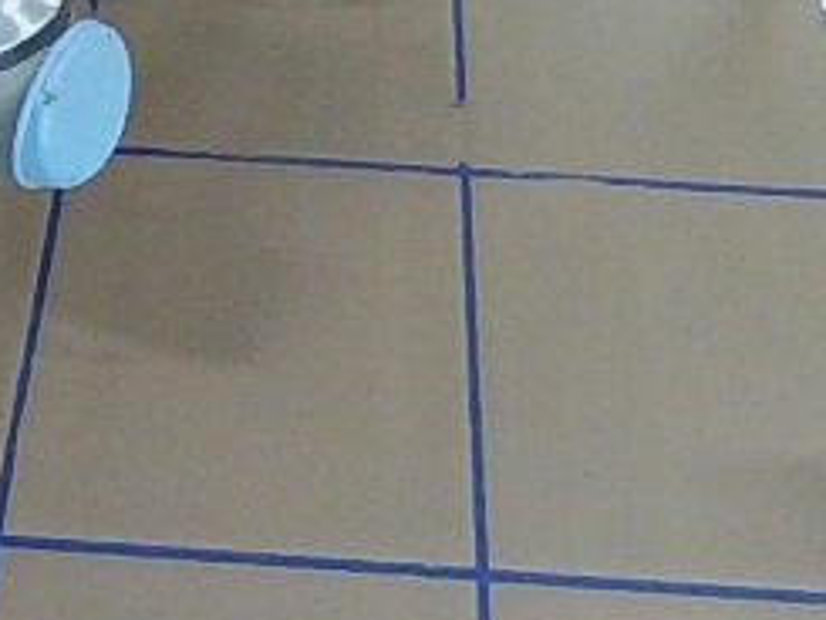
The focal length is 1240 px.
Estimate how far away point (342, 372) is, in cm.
110.8
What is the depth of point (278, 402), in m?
1.090
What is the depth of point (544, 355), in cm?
111.8
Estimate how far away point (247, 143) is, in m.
1.255
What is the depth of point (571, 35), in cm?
134.2
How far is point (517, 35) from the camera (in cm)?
134.2
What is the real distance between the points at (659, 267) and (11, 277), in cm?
61.2
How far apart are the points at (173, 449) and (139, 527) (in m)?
0.073
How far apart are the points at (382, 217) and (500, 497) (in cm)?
29.3
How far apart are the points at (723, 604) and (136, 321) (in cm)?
54.5
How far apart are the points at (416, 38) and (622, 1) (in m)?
0.240
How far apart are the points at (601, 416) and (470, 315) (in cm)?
14.5
